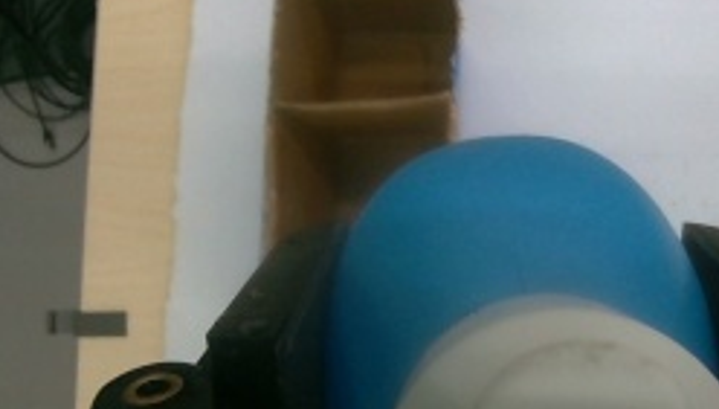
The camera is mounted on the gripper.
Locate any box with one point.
(366, 62)
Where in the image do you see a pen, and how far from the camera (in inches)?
No pen in view, so I can't say.
